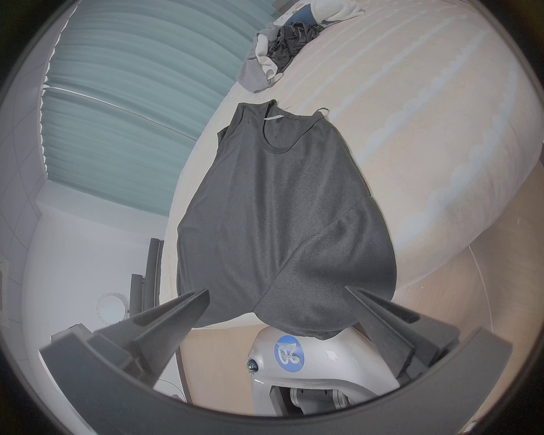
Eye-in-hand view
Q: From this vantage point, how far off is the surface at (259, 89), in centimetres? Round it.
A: Maybe 36 cm.
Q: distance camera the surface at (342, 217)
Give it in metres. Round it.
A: Approximately 0.12 m.
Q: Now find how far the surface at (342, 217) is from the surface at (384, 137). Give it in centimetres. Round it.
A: Around 9 cm.
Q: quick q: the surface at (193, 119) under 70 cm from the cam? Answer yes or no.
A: No.
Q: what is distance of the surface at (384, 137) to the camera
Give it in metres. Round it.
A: The camera is 0.11 m from the surface at (384, 137).
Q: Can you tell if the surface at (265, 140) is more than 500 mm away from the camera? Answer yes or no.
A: No.
